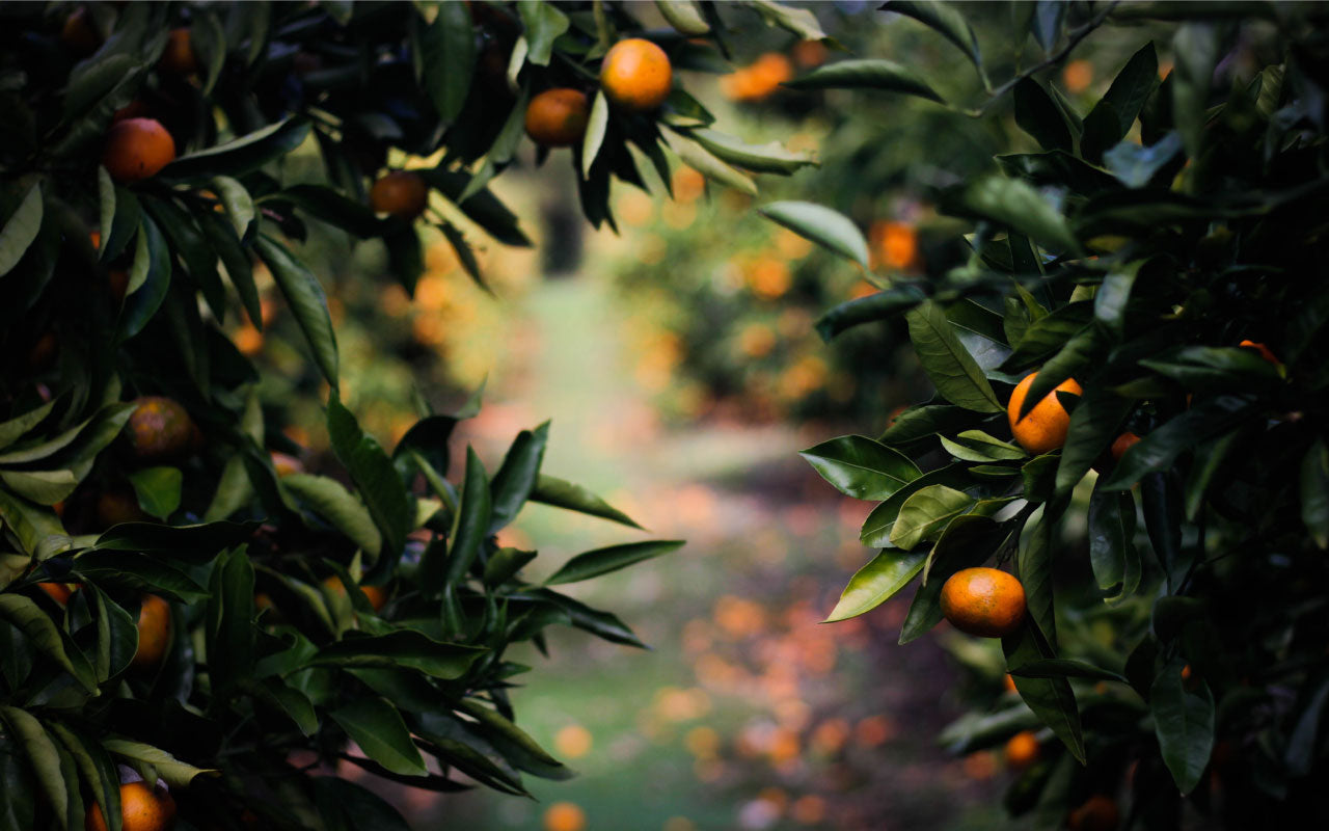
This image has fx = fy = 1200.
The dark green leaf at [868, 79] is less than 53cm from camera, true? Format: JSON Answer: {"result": false}
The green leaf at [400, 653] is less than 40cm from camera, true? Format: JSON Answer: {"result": false}
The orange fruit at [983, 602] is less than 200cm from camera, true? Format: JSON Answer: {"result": true}
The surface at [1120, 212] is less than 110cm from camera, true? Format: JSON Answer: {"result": true}
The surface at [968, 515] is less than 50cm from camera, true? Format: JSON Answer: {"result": false}
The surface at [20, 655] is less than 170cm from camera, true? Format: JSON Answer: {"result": true}
